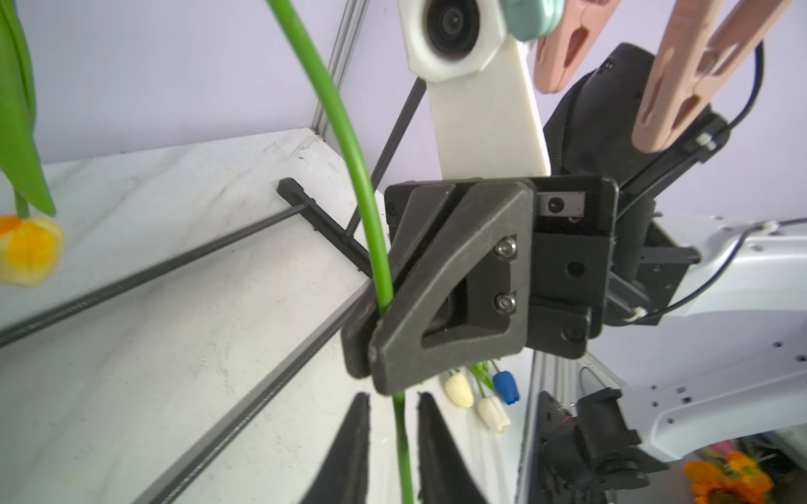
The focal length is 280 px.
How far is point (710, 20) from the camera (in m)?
0.100
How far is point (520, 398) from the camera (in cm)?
48.4
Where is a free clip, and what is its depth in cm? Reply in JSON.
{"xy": [699, 74], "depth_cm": 11.5}
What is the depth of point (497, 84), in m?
0.109
